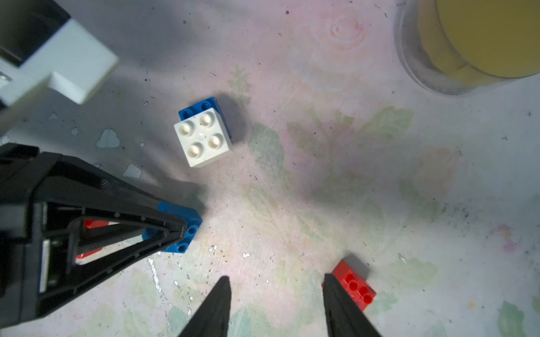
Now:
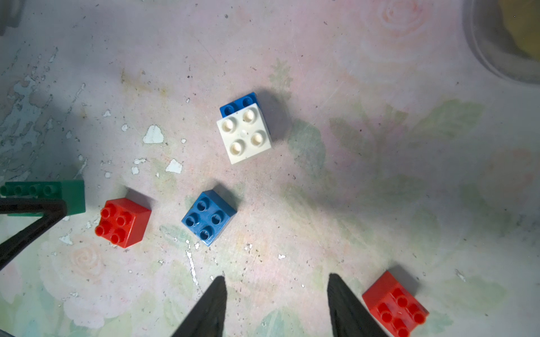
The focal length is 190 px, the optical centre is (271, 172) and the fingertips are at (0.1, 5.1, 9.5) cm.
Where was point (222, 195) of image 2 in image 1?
[185, 198]
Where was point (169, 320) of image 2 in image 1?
[130, 332]
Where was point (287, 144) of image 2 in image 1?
[248, 147]
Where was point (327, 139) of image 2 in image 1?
[285, 141]
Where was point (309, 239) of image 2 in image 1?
[272, 236]
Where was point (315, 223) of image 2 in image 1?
[277, 220]
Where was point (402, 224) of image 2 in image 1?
[353, 217]
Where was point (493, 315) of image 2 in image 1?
[429, 290]
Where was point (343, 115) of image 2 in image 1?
[299, 119]
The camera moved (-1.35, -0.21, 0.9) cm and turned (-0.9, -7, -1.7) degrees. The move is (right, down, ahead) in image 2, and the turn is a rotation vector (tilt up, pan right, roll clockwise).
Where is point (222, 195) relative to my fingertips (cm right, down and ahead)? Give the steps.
Same point in image 1: (185, 198)
Lens distortion: small
With the camera's turn undone = (185, 198) rotated by (0.9, 7, 1.7) degrees = (211, 192)
Disparity in x = 211 - 222 = -11 px
Pixels from centre = 211 - 271 = -60 px
Depth = (focal length * move right - pixels from centre * move ahead) / disparity = (190 * (-1.35) - (-60) * 0.9) / (-11) = (-256.5 - (-54)) / (-11) = -202.5 / (-11) = 18.4 cm
Right of the camera ~ -4.7 cm
Down from the camera ~ 2.0 cm
From the fingertips = (right, down, depth) - fingertips = (-4.7, 2.0, 18.4) - (0.1, 5.1, 9.5) = (-4.8, -3.1, 8.9) cm
Would the fingertips close on that exact spot? no
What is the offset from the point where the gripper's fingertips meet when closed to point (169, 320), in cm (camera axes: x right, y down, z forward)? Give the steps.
Same point in image 1: (130, 332)
Lens distortion: small
With the camera's turn undone = (130, 332) rotated by (0.9, 7, 1.7) degrees = (160, 311)
Disparity in x = 160 - 169 = -9 px, too small to triangulate
Estimated depth ~ 19.0 cm
Right of the camera ~ -10.2 cm
Down from the camera ~ 13.8 cm
From the fingertips = (right, down, depth) - fingertips = (-10.2, 13.8, 19.0) - (0.1, 5.1, 9.5) = (-10.3, 8.7, 9.5) cm
Would the fingertips close on that exact spot? no
